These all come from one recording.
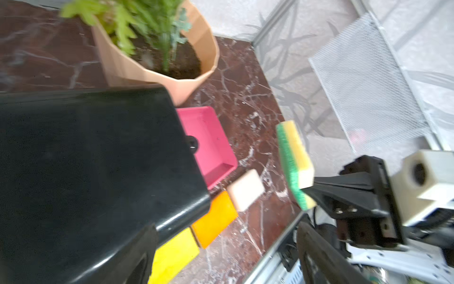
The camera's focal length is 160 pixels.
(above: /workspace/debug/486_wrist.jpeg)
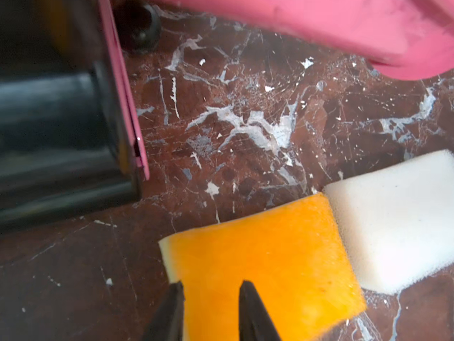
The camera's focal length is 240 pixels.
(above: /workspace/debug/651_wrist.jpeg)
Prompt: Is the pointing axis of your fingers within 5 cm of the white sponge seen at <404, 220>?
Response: No.

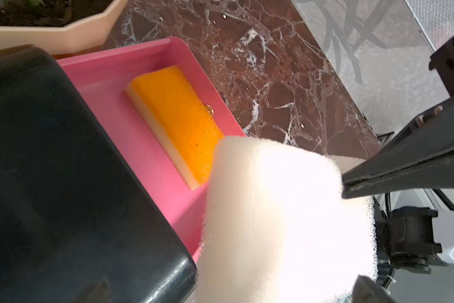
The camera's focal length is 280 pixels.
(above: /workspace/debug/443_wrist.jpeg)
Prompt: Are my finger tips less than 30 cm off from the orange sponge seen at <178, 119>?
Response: Yes.

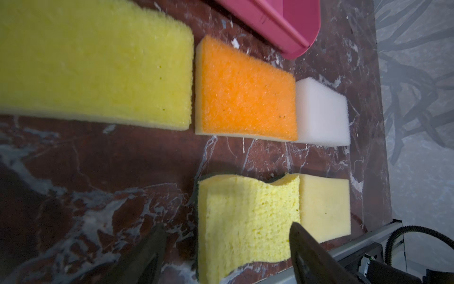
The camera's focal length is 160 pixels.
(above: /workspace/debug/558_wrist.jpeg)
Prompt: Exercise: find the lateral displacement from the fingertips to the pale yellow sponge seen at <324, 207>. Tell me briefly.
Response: 11.8 cm right, roughly.

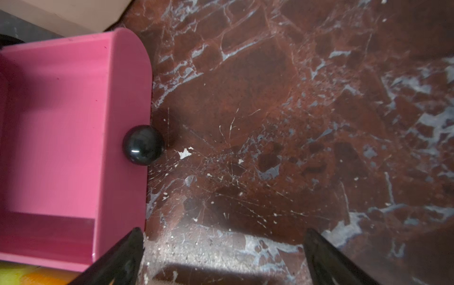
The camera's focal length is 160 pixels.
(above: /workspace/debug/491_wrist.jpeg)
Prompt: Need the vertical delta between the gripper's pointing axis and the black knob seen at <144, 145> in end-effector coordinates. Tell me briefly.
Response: Nudge it 3.3 cm up.

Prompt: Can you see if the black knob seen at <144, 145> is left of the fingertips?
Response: Yes.

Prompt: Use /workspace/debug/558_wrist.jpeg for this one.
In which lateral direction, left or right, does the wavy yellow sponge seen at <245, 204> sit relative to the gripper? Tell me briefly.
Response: The wavy yellow sponge seen at <245, 204>? right.

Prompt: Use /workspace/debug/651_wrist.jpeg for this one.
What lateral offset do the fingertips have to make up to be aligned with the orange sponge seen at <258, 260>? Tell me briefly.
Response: Something like 2.8 cm right.

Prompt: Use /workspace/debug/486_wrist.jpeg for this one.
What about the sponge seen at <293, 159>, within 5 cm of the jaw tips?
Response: No.

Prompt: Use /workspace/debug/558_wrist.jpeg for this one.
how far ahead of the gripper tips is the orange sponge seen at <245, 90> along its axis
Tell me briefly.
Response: Around 8.0 cm to go.

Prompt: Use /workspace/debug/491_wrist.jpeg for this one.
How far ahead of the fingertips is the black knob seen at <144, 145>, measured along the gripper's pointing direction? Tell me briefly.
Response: Approx. 4.4 cm.

